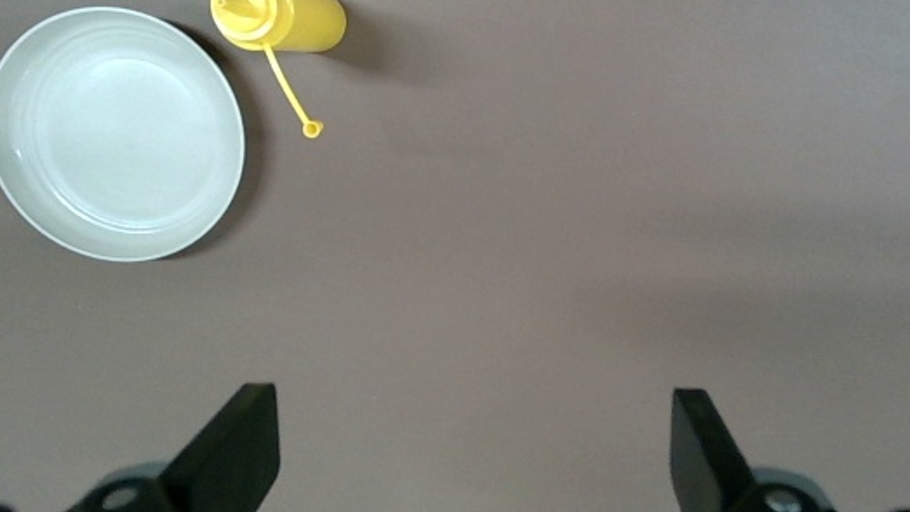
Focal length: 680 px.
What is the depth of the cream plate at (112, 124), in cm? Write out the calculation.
Actual size ~ 19.9 cm
Edges: (19, 40), (208, 229)
Size in pixels = sqrt((208 - 19)**2 + (229 - 40)**2) = 267 px
Depth = focal length * actual size / size in pixels = 680 * 19.9 / 267 = 50.7 cm
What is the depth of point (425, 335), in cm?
56.8
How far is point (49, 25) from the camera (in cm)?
50.2
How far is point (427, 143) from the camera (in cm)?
54.2
